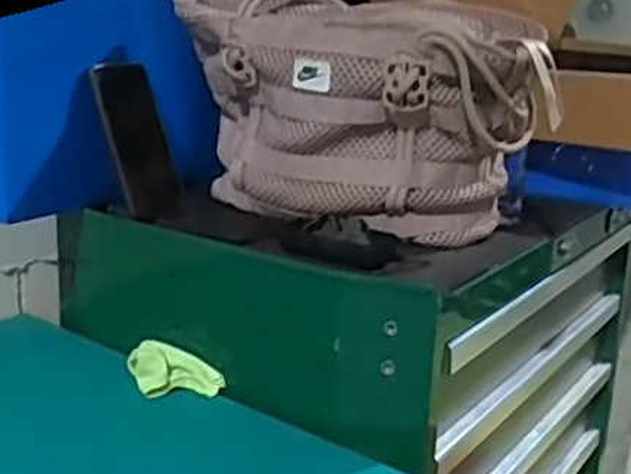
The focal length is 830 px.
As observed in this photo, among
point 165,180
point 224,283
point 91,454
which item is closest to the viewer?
point 91,454

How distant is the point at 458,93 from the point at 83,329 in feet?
1.613

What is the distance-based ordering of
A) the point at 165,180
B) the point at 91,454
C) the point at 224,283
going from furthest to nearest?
the point at 165,180, the point at 224,283, the point at 91,454

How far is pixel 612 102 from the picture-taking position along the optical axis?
102.9 centimetres

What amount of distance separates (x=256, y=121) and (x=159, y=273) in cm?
18.7

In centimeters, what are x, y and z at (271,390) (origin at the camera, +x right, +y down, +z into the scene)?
(-4.2, 14.4, 78.2)

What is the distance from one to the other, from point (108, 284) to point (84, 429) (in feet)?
0.641

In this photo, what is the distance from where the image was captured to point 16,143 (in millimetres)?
781

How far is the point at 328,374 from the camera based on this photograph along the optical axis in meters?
0.729

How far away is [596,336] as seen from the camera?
4.166 feet

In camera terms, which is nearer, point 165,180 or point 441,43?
point 441,43

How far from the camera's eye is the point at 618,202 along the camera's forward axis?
3.721 feet

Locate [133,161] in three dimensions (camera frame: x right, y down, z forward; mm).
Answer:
(-207, -86, 939)

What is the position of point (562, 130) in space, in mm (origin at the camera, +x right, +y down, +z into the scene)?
(341, -147, 1137)

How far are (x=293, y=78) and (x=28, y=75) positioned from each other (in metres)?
0.256

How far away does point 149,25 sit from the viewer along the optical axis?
925mm

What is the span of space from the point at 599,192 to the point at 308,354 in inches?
23.14

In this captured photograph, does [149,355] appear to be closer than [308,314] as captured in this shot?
No

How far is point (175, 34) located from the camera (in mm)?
931

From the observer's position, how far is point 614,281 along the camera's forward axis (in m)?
1.288

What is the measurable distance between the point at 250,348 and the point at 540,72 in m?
0.369

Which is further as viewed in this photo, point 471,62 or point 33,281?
point 33,281

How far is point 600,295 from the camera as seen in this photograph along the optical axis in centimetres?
124.2
